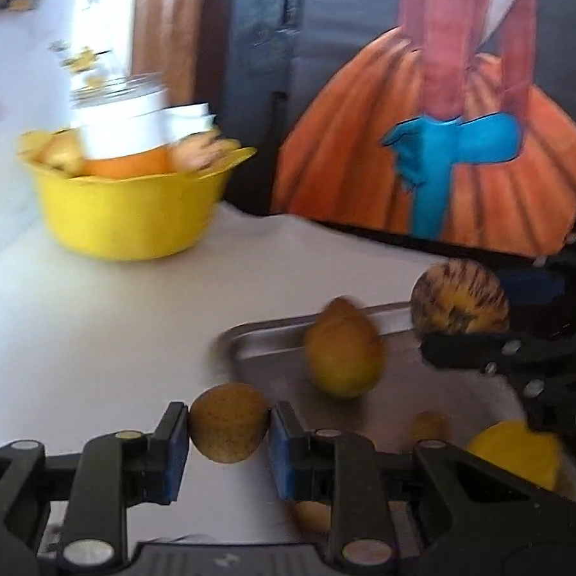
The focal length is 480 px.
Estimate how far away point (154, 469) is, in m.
0.102
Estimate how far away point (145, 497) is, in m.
0.103
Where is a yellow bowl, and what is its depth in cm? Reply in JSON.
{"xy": [146, 217], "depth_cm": 38.0}
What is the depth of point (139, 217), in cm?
37.6
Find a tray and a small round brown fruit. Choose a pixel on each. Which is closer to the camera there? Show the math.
Tray: at (263, 356), depth: about 33.4 cm
Small round brown fruit: at (228, 420), depth: about 14.0 cm
Depths: 14.0 < 33.4
Answer: small round brown fruit
